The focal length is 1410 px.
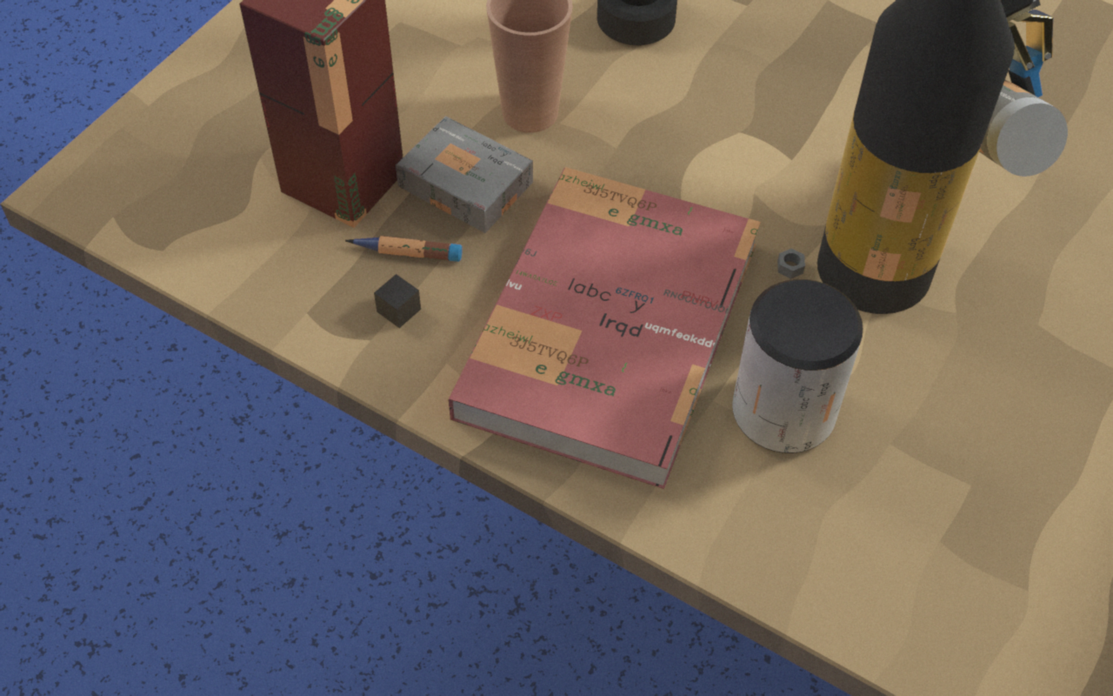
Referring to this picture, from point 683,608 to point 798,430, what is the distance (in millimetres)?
721

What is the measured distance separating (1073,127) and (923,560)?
0.443 meters

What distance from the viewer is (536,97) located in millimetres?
1131

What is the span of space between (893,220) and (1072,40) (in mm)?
387

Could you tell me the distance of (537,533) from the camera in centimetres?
169.4

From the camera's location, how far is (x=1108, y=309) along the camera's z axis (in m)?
1.068

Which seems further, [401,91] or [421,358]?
[401,91]

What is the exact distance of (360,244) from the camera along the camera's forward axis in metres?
1.088

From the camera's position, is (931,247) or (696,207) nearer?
(931,247)

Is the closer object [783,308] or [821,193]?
[783,308]

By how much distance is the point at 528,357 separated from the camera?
1.003 metres

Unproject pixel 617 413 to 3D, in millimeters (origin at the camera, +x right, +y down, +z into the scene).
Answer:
(42, 45, 976)

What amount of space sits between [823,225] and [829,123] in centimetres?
11.3

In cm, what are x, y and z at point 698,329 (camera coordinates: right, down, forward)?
(10.2, -1.3, 101.9)

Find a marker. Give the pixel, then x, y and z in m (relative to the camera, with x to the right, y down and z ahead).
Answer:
[411,247], at (-0.111, -0.077, 1.081)

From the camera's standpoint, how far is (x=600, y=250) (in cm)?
106.0

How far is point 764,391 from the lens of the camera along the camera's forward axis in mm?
940

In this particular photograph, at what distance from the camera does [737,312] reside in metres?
1.062

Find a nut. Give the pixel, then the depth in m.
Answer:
(791,257), 1.088 m
